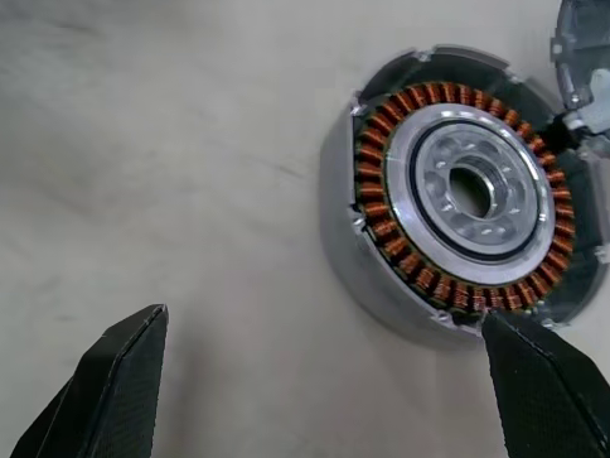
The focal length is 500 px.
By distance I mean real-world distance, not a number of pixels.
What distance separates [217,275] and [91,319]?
0.117 ft

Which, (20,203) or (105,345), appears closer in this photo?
(105,345)

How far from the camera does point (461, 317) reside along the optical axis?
0.137 m

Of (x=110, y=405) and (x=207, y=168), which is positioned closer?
(x=110, y=405)

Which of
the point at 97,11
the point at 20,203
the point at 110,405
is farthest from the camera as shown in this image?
the point at 97,11

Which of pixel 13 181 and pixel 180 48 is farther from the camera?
pixel 180 48

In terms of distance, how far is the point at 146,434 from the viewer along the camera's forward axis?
0.279 feet

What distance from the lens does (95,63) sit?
15.0cm

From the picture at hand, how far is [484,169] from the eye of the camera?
15.9cm

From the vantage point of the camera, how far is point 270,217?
152mm

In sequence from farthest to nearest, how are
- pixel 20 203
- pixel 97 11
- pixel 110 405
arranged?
pixel 97 11 > pixel 20 203 > pixel 110 405

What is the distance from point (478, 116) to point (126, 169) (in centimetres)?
11.1

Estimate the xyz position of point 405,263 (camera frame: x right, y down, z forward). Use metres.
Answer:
(0.027, 0.009, 0.136)

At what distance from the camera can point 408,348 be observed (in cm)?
15.3

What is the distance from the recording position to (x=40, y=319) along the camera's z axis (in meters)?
0.120

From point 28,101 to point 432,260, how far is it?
0.406 ft

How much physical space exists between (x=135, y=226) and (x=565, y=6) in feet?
0.481

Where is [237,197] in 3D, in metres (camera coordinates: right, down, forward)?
(-0.020, -0.010, 0.151)

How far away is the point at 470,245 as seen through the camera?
0.477 ft

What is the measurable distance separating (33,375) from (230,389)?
0.161ft

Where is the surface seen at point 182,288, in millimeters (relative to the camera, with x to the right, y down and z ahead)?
(-34, 16, 135)

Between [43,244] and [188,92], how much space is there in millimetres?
65

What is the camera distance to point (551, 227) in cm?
15.9
